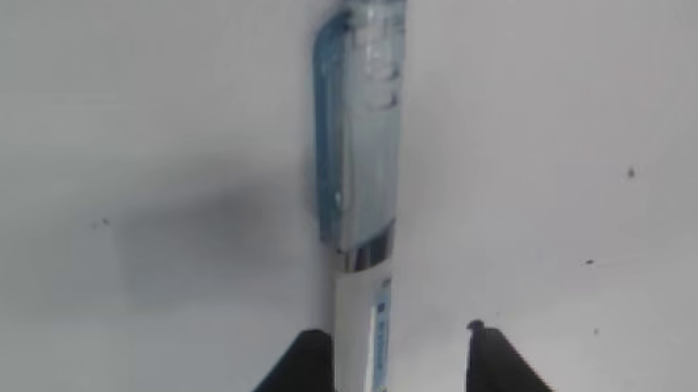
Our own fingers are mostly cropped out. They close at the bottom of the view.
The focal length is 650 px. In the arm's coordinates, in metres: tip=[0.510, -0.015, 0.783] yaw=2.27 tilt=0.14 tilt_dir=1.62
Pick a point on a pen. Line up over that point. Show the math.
Pen: at (358, 254)
Where the gripper would land: (393, 329)
Offset right in the image ~ -0.007 m
Offset up in the image ~ 0.019 m
Image right, in the arm's axes = (cos(yaw), sin(yaw)) = (cos(2.27), sin(2.27)) = (-0.644, 0.765)
Image up, in the arm's axes = (-sin(yaw), cos(yaw)) = (-0.765, -0.644)
Move = offset right * image right + offset up * image up = -0.007 * (-0.644, 0.765) + 0.019 * (-0.765, -0.644) = (-0.010, -0.018) m
New position = tip + move = (0.510, -0.015) + (-0.010, -0.018) = (0.500, -0.033) m
Distance to move = sqrt((-0.010)**2 + (-0.018)**2) = 0.021 m
Already lined up (within 0.02 m)? 0.021 >= 0.02, so no
